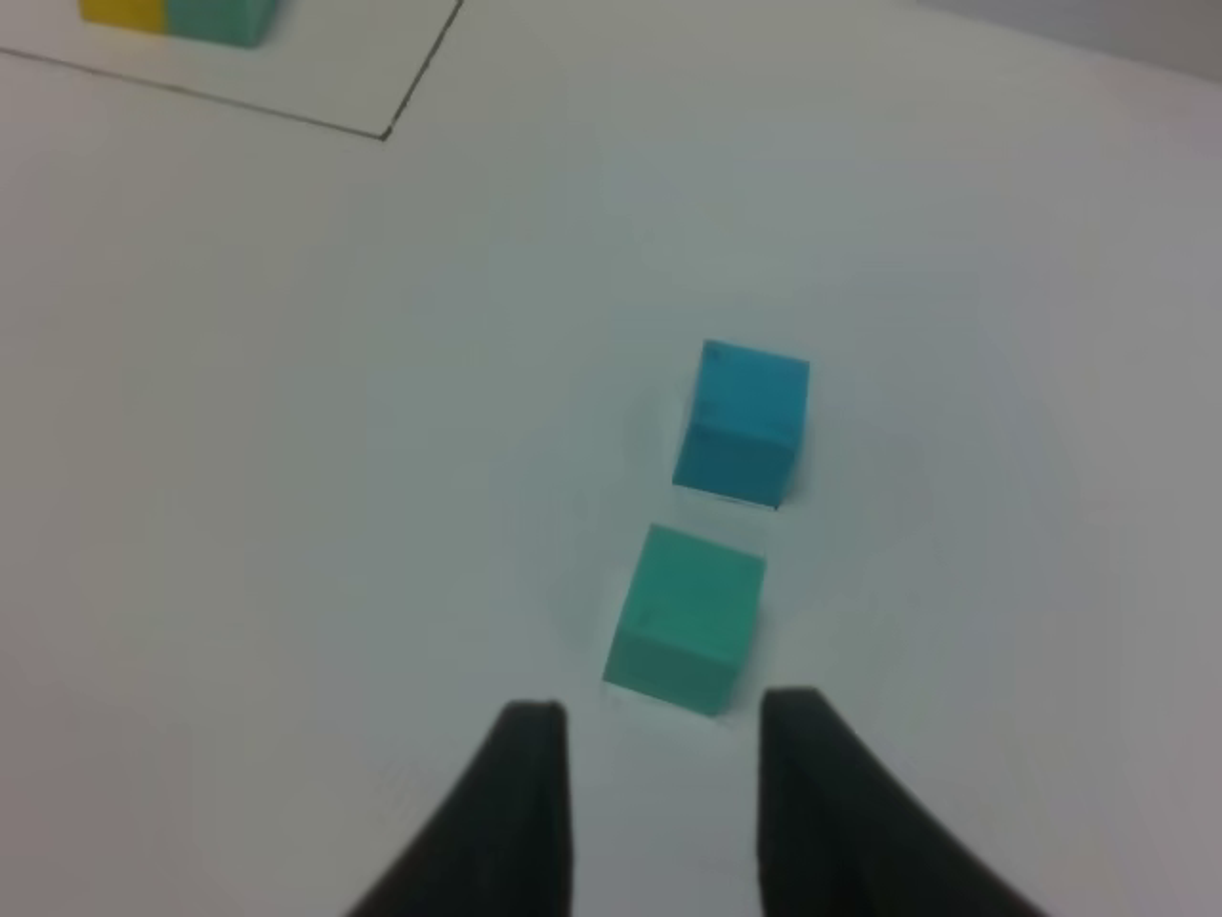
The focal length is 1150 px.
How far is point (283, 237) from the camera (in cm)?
48.6
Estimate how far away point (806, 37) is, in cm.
63.5
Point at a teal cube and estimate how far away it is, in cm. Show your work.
Position in the image: (686, 616)
Edge pixels: (664, 700), (714, 544)
Span in pixels = √((714 − 664)² + (700 − 544)²) = 164 px
True span ≈ 5.3 cm
Depth = focal length × true span ÷ span in pixels = 1150 × 5.3 ÷ 164 = 37.2 cm
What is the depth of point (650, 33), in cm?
61.8
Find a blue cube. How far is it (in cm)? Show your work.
Position in the image: (747, 415)
Edge pixels: (730, 498), (762, 352)
Span in pixels = √((762 − 730)² + (498 − 352)²) = 149 px
True span ≈ 5.5 cm
Depth = focal length × true span ÷ span in pixels = 1150 × 5.5 ÷ 149 = 42.4 cm
